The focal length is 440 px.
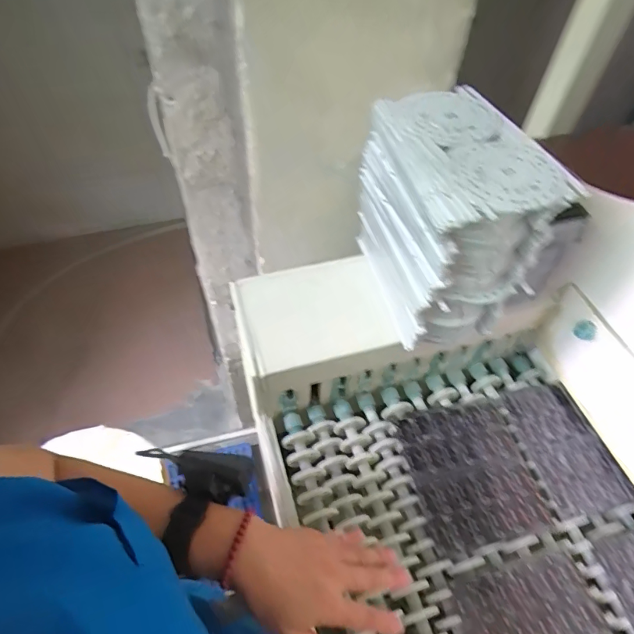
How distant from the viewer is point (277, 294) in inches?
23.09

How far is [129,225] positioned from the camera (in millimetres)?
2675

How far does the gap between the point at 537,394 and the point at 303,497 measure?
352 millimetres

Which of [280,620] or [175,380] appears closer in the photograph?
[280,620]

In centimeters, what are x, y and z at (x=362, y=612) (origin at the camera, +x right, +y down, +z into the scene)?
(3.8, 25.1, 37.7)

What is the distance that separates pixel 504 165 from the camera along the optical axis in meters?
0.407

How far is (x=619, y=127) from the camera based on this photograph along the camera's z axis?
63.3 cm

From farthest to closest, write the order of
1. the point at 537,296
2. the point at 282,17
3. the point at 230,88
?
the point at 230,88 > the point at 537,296 > the point at 282,17

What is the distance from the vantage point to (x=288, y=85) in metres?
0.644

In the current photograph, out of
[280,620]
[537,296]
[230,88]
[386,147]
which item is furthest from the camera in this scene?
[230,88]

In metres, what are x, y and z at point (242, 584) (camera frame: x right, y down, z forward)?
(-0.060, 0.214, 0.354)

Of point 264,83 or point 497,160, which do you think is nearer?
point 497,160

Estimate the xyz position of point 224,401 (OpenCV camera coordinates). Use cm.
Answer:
(-36.8, 33.6, 177.1)

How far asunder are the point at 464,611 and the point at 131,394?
79.10 inches

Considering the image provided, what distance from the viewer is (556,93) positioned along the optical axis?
0.571 meters

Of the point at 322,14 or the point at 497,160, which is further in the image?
the point at 322,14

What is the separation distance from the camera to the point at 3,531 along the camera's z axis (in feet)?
0.671

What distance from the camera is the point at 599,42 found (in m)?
0.515

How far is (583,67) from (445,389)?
0.434 m

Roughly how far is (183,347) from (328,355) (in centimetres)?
163.3

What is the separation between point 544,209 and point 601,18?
0.966 ft

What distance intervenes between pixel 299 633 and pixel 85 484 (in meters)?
0.214

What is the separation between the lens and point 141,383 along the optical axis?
84.23 inches
